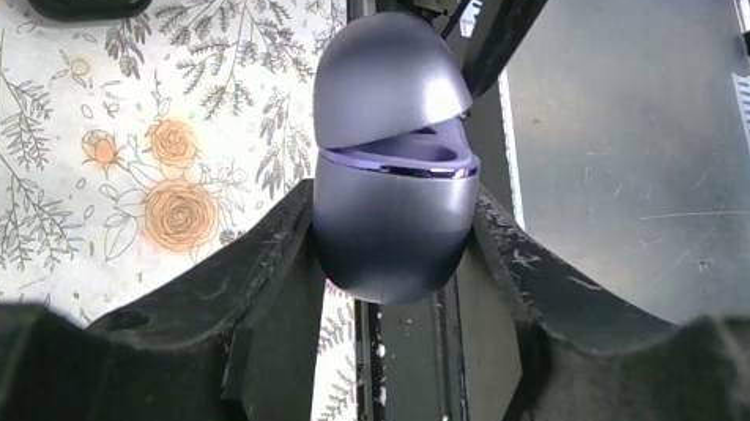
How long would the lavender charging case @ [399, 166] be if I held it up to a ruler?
0.049m.
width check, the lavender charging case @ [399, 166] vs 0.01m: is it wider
yes
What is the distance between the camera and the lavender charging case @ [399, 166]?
That's 0.105m.
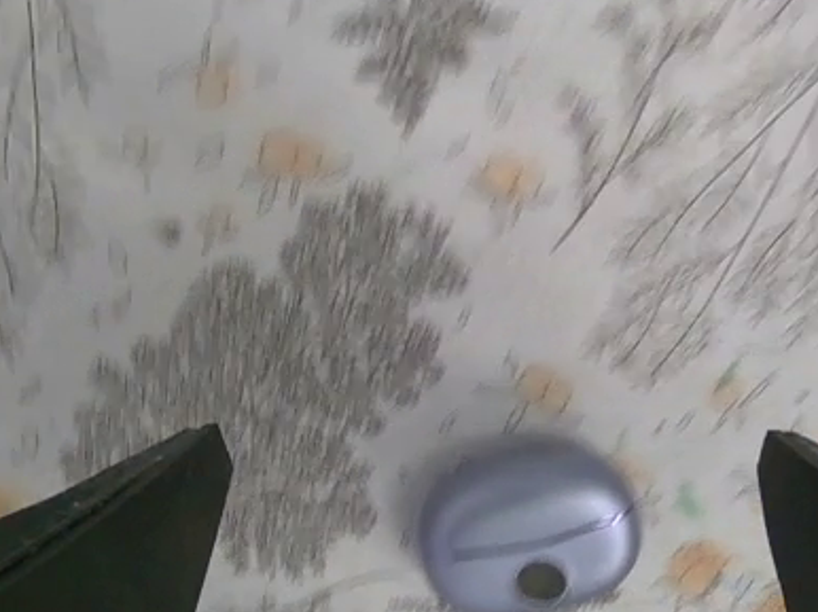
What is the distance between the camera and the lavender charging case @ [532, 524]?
That's 0.248m.
